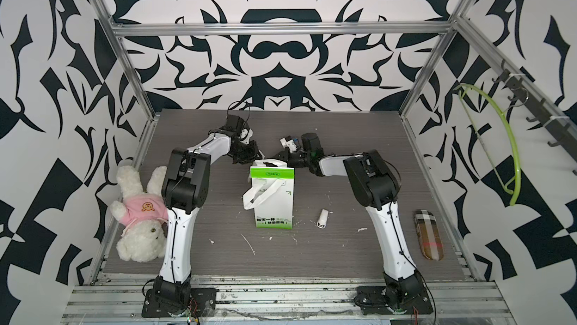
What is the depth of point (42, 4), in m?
0.693
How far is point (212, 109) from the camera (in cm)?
123.0
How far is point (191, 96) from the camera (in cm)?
119.6
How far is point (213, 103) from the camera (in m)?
1.225
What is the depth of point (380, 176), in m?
0.665
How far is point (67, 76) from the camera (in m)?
0.757
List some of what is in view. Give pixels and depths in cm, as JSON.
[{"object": "small white stapler", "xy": [320, 224], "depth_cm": 88.7}, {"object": "aluminium frame", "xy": [453, 27], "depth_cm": 92.2}, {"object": "plaid glasses case", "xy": [428, 232], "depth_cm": 85.1}]
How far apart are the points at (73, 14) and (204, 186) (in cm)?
65.4
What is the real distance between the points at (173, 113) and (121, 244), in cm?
63.8
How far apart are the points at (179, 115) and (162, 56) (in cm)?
29.6
